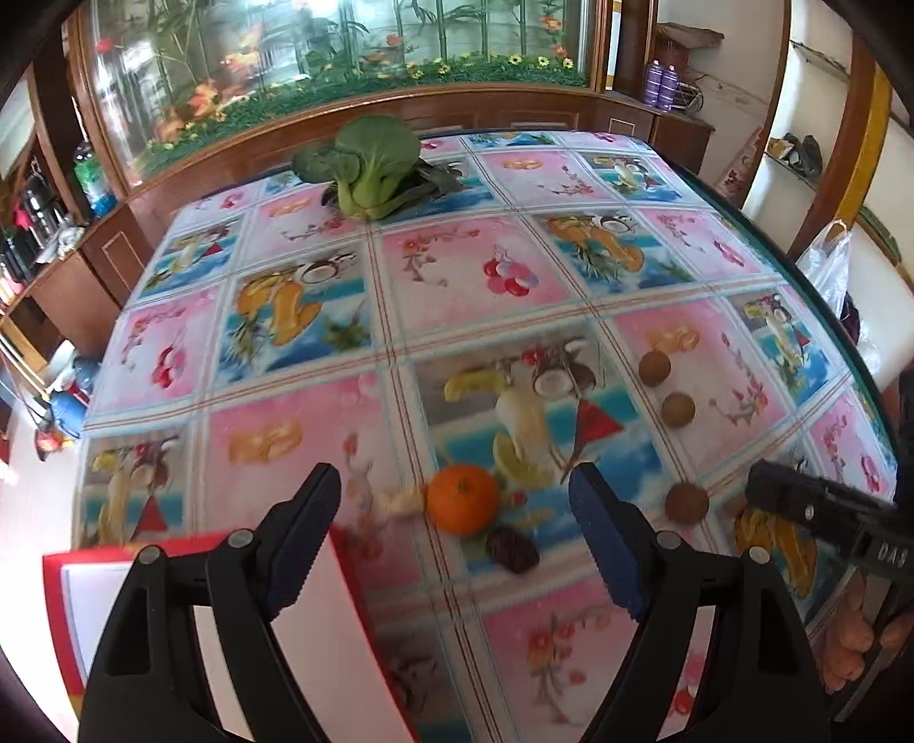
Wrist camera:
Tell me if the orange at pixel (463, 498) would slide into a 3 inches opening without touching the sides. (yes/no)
Yes.
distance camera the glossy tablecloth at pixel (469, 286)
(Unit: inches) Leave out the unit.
9.9
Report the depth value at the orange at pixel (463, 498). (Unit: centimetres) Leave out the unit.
14.0
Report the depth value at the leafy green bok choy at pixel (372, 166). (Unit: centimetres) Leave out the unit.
26.7
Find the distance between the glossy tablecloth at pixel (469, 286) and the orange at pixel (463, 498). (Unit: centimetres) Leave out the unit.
16.1
